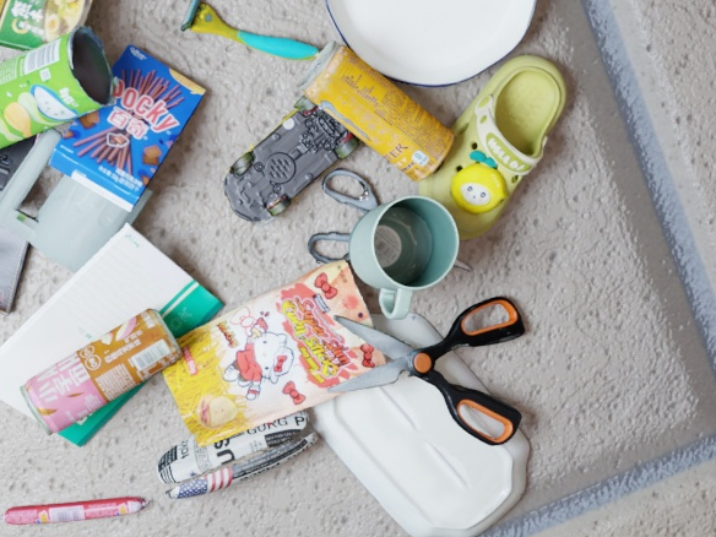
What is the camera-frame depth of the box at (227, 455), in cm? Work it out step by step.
Edges: (159, 475), (316, 436)
Actual size across the view ~ 16.1 cm
Size in the image = sqrt((316 - 159)**2 + (475 - 436)**2) = 162 px
Focal length ~ 1120 px
Distance = focal length * actual size / size in the image = 1120 * 16.1 / 162 = 111.3 cm
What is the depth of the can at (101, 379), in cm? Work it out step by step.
Edges: (32, 412), (169, 330)
Actual size across the view ~ 15.0 cm
Size in the image = sqrt((169 - 32)**2 + (412 - 330)**2) = 160 px
Distance = focal length * actual size / size in the image = 1120 * 15.0 / 160 = 105.0 cm
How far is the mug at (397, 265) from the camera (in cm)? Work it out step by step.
Edges: (364, 283), (442, 205)
Actual size across the view ~ 10.3 cm
Size in the image = sqrt((442 - 364)**2 + (283 - 205)**2) = 110 px
Distance = focal length * actual size / size in the image = 1120 * 10.3 / 110 = 104.9 cm
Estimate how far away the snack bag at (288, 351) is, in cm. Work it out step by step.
Edges: (177, 410), (370, 311)
Actual size across the view ~ 21.1 cm
Size in the image = sqrt((370 - 177)**2 + (410 - 311)**2) = 217 px
Distance = focal length * actual size / size in the image = 1120 * 21.1 / 217 = 108.9 cm
